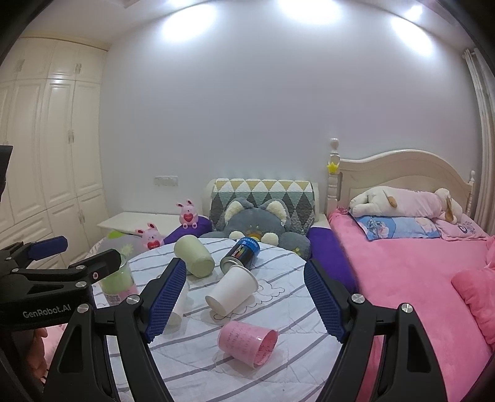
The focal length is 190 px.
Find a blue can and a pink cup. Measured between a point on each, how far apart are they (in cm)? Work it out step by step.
Blue can: at (243, 253), depth ≈ 43.7 cm
Pink cup: at (251, 344), depth ≈ 20.6 cm
Difference across the image ≈ 7.7 cm
Depth difference = 43.7 − 20.6 = 23.1 cm
Straight-line distance = √(difference across the image² + depth difference²) = √(7.7² + 23.1²) = 24.3 cm
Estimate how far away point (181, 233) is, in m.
0.998
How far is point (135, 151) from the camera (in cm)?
147.8
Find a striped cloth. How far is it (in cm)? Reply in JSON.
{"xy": [195, 369], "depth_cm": 20.4}
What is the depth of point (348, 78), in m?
0.929
